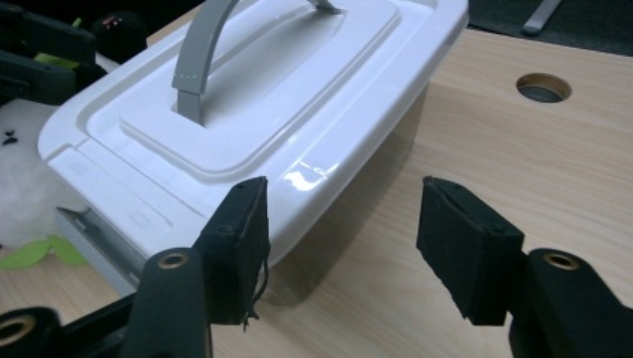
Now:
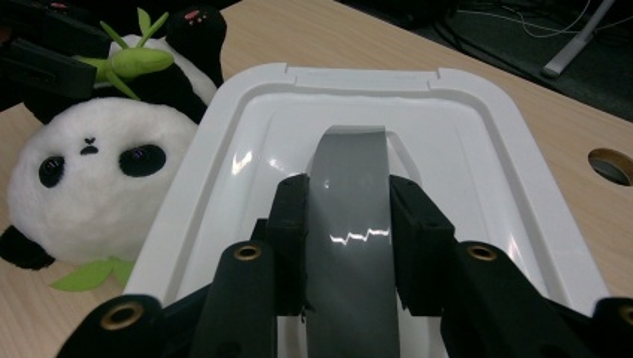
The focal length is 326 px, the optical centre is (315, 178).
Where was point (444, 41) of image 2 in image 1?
hidden
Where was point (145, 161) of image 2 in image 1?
hidden
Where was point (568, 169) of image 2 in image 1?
[496, 98]
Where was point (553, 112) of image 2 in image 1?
[482, 50]
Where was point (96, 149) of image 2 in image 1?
[16, 140]
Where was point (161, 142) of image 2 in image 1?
hidden
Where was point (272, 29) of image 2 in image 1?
hidden
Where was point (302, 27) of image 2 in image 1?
hidden
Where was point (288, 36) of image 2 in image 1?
hidden
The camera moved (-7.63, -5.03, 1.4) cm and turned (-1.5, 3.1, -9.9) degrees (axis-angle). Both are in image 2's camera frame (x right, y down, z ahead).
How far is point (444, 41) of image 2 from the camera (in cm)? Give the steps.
Same point in image 1: hidden, so can't triangulate
Estimated depth ~ 161.0 cm
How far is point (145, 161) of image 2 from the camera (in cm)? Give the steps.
Same point in image 1: hidden, so can't triangulate
Estimated depth ~ 20.8 cm
